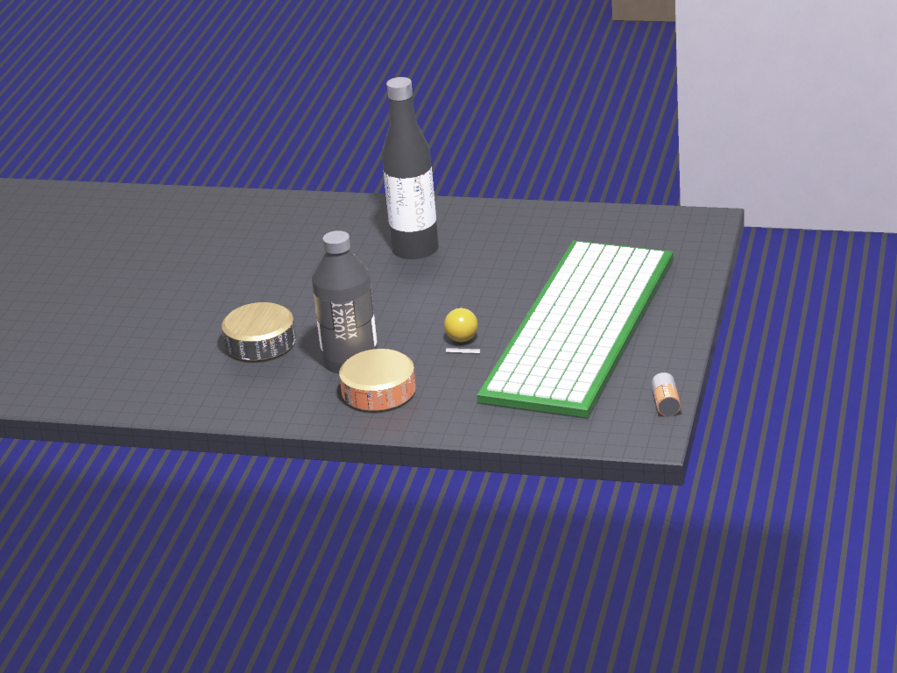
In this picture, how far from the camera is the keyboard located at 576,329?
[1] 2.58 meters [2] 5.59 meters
[1] 2.58 meters
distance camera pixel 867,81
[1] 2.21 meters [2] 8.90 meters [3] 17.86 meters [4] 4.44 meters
[4] 4.44 meters
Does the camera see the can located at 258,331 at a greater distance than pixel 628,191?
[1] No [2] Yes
[1] No
